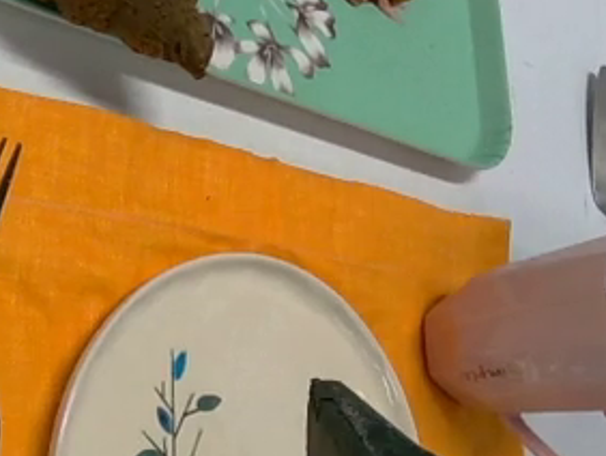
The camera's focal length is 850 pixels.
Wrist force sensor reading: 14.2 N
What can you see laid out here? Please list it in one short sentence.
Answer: There is a plate with a leafy design, an orange cloth, a green floral tray with brown items on it, a pink cup, part of a dark fork and a dark gripper tip.
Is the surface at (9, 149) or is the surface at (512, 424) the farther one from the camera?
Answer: surface at (512, 424)
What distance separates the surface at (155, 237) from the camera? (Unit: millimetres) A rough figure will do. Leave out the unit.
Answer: 350
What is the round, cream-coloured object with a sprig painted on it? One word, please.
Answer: Plate
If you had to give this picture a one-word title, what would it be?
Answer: Tableware
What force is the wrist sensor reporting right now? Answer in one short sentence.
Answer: The wrist force sensor reads 14.2 N.
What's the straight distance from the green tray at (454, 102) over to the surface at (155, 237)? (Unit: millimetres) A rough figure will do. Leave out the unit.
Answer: 264
